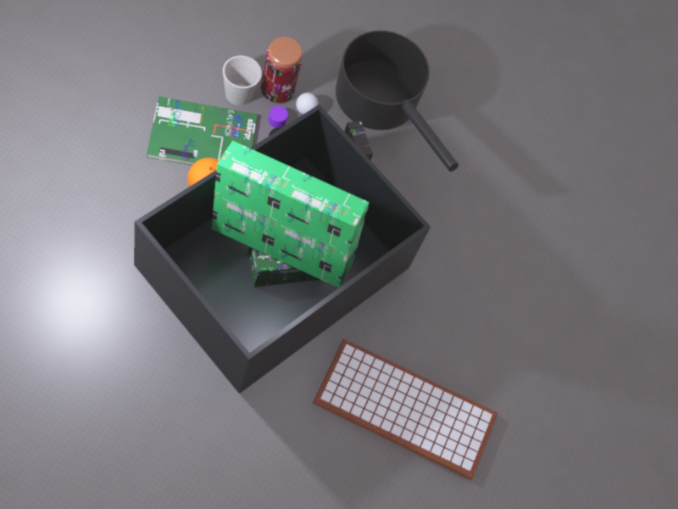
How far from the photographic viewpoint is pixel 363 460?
6.348 ft

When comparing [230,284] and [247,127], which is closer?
[230,284]

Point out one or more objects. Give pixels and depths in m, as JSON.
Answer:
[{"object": "book", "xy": [197, 131], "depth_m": 2.142}, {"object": "jar", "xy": [281, 69], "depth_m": 2.110}]

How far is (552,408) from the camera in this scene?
80.07 inches

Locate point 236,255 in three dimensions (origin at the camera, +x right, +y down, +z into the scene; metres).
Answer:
(-0.184, 0.002, 2.056)

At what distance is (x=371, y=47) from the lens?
2.253 meters

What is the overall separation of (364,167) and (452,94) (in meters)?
0.379

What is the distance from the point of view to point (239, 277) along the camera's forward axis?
2.038 m

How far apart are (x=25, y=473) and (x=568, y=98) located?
1.283 meters

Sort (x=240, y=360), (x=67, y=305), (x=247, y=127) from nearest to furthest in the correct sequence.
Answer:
(x=240, y=360) → (x=67, y=305) → (x=247, y=127)

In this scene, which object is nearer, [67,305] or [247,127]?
[67,305]

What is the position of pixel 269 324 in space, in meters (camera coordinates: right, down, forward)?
(-0.123, 0.123, 2.009)

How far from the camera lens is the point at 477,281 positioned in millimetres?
2119

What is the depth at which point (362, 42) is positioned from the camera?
222.4cm

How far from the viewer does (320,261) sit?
6.334ft

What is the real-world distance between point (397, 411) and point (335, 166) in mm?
464

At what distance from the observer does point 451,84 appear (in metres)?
2.302

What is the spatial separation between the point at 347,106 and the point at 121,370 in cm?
67.3
